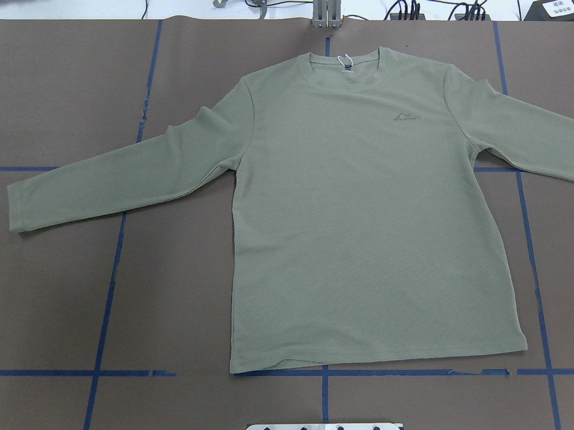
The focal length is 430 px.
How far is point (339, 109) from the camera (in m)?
0.954
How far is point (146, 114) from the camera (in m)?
0.939
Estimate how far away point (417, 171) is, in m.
0.898
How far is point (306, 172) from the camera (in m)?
0.893
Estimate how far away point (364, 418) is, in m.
0.732
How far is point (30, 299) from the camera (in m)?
0.795
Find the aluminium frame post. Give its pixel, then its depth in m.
(326, 13), 0.987 m
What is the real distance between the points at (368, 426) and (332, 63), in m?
0.756
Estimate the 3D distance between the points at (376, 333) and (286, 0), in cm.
94.9
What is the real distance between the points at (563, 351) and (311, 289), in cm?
46.9
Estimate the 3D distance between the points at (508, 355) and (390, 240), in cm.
29.5
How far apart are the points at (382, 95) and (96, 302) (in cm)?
72.1
